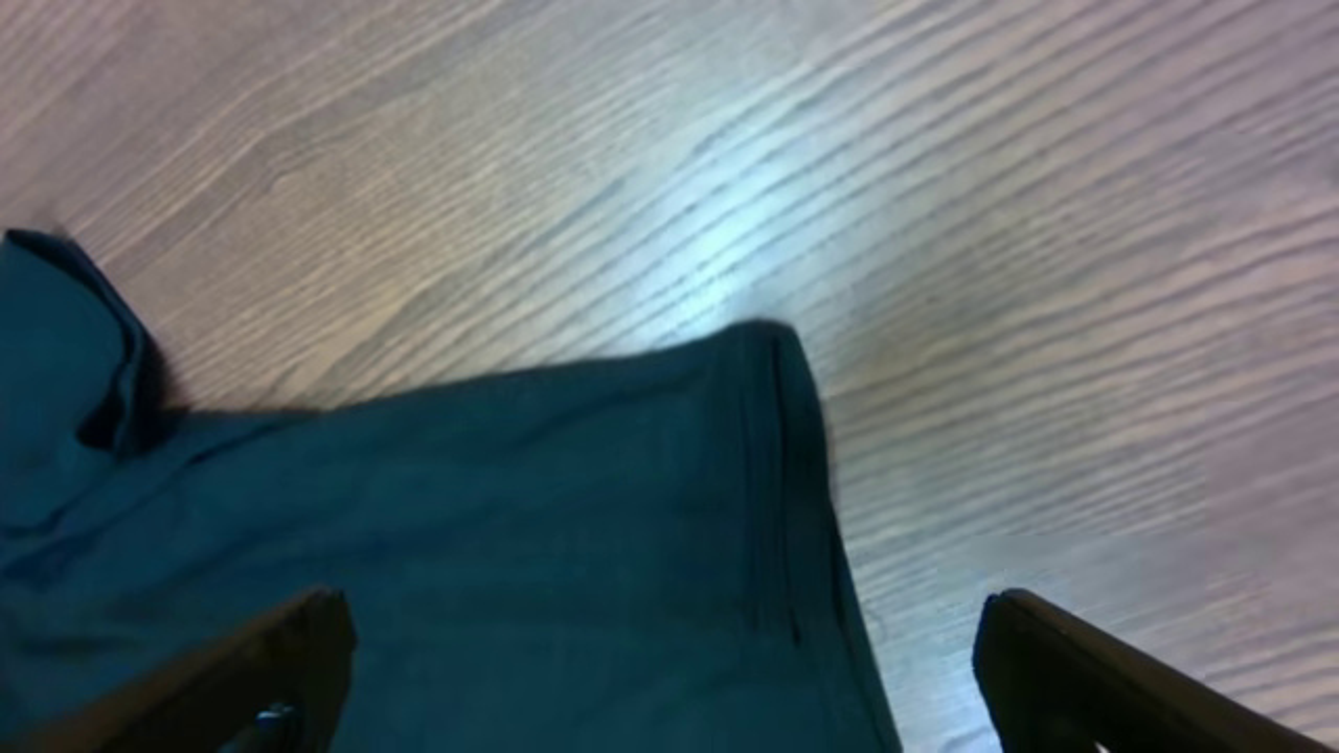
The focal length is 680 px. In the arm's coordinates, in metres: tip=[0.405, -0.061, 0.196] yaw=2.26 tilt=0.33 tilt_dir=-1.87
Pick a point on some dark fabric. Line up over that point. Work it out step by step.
Dark fabric: at (565, 523)
Spot straight below the gripper: (751, 384)
Error right in the image ≈ -0.083 m
Error up in the image ≈ -0.070 m
Image right, in the arm's axes = (cos(yaw), sin(yaw)) = (cos(2.26), sin(2.26)) = (-0.636, 0.772)
Image up, in the arm's axes = (-sin(yaw), cos(yaw)) = (-0.772, -0.636)
Move = error right · image right + error up · image up = -0.083 · (-0.636, 0.772) + (-0.070) · (-0.772, -0.636) = (0.107, -0.020) m
Target = tip + move = (0.405, -0.061) + (0.107, -0.020) = (0.512, -0.081) m
Length of the move = √(0.107² + (-0.020)²) = 0.109 m
Lined up already (within 0.02 m)? 0.109 ≥ 0.02, so no
